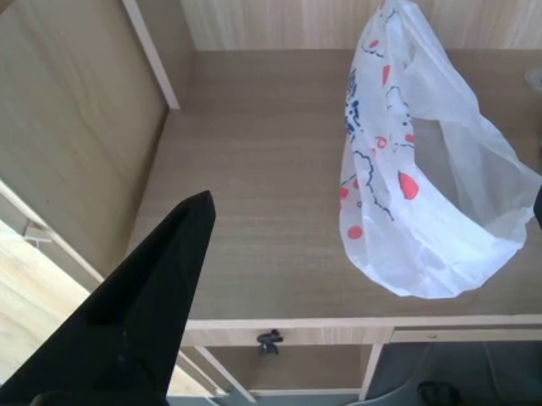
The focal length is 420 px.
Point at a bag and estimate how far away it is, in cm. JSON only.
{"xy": [421, 201], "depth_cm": 40.1}
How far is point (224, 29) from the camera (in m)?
0.685
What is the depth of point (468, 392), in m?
1.091
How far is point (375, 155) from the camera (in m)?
0.455
